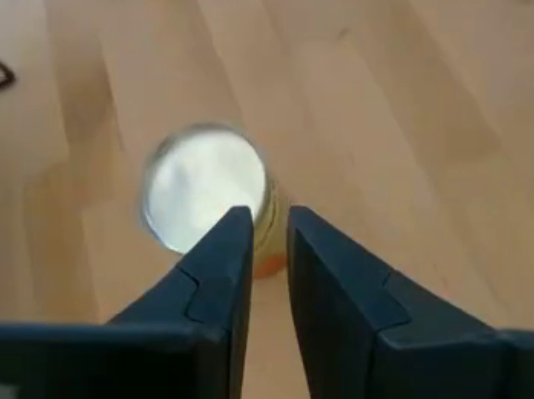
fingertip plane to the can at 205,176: 0.128 m
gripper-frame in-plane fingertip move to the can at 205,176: 0.018 m left, 0.045 m down
